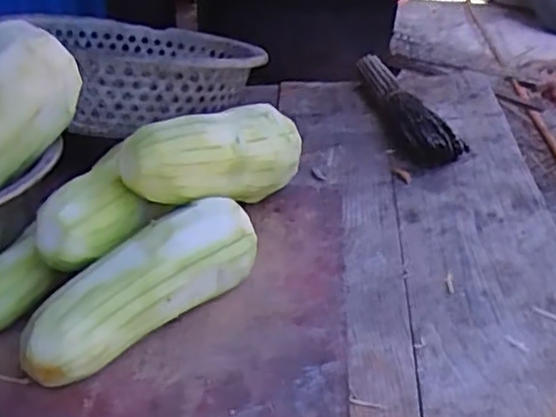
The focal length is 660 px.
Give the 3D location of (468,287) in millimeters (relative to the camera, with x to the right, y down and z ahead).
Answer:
(174, 72, 614)

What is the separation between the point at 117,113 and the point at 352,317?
0.323 meters

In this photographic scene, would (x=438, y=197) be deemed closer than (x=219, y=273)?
No

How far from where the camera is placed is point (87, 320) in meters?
0.433

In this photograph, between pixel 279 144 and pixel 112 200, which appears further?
pixel 279 144

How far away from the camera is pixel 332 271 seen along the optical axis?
1.992ft

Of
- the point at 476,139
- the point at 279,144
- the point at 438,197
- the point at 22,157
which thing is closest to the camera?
the point at 22,157

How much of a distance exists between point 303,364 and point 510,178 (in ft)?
1.384

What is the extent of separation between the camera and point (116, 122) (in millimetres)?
692

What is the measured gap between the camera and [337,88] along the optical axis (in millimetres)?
1087

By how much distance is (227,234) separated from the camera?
530 mm

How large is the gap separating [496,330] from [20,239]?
15.74 inches

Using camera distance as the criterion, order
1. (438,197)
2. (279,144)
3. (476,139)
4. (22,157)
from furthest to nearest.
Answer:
(476,139) → (438,197) → (279,144) → (22,157)

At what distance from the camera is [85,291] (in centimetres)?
44.6

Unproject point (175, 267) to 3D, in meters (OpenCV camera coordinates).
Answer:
(-0.076, 0.043, 0.485)

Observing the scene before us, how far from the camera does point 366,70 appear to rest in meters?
1.027

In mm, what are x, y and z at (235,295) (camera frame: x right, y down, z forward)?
(-36, 74, 558)

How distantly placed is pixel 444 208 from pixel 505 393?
28.3cm

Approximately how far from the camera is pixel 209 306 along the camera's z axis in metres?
0.541

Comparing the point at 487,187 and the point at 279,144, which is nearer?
the point at 279,144

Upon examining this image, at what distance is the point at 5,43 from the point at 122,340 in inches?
9.72

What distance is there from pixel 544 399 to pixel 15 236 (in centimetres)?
42.6

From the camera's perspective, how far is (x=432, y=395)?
0.496 m
